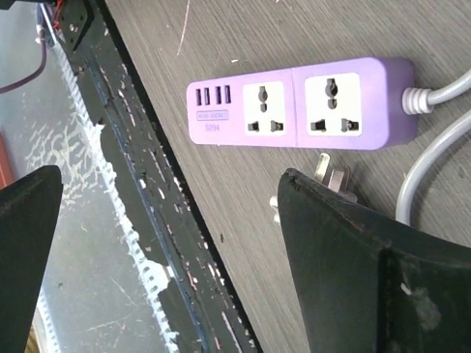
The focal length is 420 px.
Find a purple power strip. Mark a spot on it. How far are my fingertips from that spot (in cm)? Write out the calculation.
Where the fingertips would meet: pixel (166, 176), depth: about 14.9 cm
Purple power strip: pixel (326, 105), depth: about 23.3 cm
Ahead = object depth - fingertip depth = 23.3 - 14.9 = 8.4 cm
Right of the fingertips: about 8.8 cm
Down from the fingertips: about -2.9 cm
Total distance = sqrt(ahead^2 + right^2 + down^2) = sqrt(8.4^2 + 8.8^2 + (-2.9)^2) = 12.5 cm
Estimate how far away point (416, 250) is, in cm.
7.4
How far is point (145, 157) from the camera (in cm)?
43.9
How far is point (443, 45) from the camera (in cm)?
21.1
